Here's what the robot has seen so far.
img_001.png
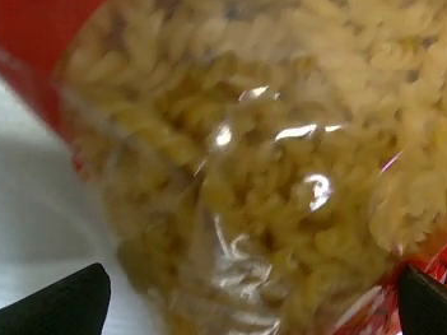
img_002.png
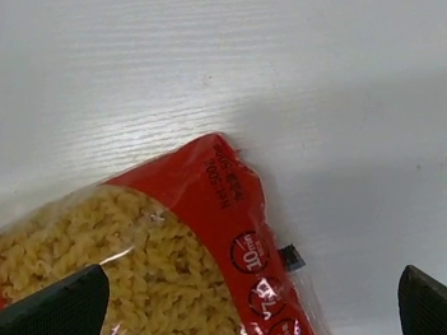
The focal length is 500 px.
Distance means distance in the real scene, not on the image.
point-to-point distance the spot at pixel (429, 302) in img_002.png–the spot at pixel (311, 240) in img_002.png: 175 mm
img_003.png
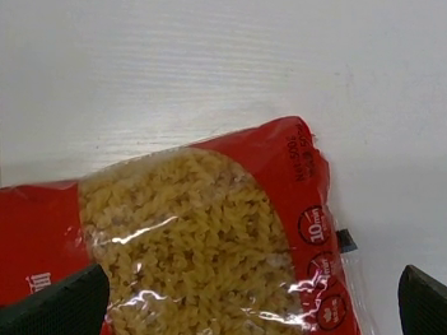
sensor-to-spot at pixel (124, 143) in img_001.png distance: 114 mm
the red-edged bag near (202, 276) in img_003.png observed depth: 262 mm
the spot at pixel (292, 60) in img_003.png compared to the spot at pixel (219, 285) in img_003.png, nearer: the spot at pixel (219, 285) in img_003.png
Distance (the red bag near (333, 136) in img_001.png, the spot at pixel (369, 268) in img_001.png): 35 mm
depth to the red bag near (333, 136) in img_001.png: 117 mm
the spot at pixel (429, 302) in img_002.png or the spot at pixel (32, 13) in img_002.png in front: the spot at pixel (429, 302) in img_002.png
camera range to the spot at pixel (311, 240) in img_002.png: 284 mm
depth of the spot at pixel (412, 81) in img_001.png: 121 mm
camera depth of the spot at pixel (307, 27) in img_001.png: 116 mm
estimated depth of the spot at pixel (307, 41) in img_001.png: 116 mm
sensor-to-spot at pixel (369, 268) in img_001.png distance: 124 mm
